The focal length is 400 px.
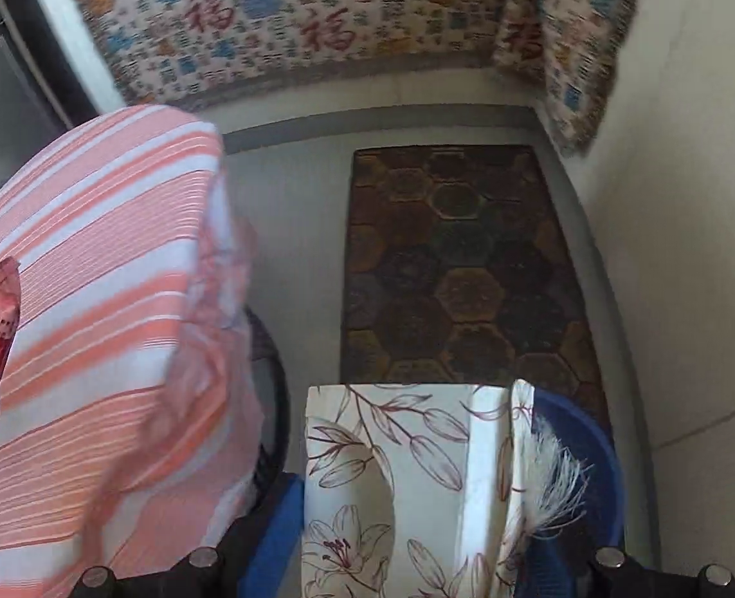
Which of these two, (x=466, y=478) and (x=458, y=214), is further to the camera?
(x=458, y=214)

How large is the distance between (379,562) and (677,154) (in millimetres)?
569

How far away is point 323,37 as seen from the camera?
71.7 cm

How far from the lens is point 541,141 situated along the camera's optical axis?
0.91 meters

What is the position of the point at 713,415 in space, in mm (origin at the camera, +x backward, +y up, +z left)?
(-312, -115, -400)

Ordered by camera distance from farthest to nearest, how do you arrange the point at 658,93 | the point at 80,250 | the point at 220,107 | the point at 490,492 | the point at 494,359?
the point at 220,107 → the point at 494,359 → the point at 658,93 → the point at 80,250 → the point at 490,492

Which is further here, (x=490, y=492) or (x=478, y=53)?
(x=478, y=53)

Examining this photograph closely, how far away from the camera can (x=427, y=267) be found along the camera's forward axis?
29.28 inches

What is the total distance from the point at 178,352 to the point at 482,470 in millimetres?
218

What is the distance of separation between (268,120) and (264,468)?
0.80m

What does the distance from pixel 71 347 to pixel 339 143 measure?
86.9cm

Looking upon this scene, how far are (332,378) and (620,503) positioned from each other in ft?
1.59

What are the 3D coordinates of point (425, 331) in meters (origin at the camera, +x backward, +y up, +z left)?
(-0.677, -0.056, -0.100)

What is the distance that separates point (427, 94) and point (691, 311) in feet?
2.45

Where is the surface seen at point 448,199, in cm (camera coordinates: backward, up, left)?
(-82.7, 21.8, -17.0)

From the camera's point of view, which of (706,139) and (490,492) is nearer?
(490,492)

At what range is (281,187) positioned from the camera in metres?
0.91

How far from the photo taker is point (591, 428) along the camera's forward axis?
0.34 m

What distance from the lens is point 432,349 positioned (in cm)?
65.8

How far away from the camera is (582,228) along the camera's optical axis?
29.65 inches

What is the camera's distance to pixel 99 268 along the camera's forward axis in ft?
0.84

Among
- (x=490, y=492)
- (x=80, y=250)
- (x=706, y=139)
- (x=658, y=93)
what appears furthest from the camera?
(x=658, y=93)

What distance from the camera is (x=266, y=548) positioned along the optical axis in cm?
7.7
